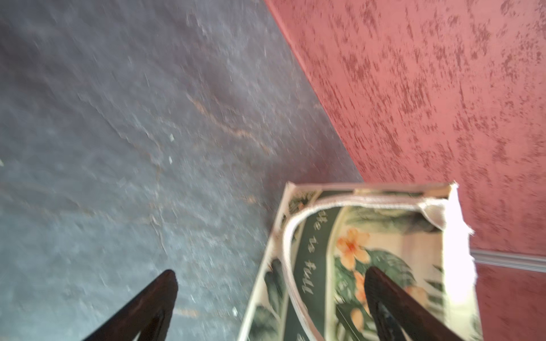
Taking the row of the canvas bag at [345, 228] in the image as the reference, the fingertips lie below it.
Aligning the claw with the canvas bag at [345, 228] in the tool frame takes 9.2 cm to the right and 8.0 cm down.
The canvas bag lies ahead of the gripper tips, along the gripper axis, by 11.7 cm.
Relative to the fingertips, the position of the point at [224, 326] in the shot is lower.
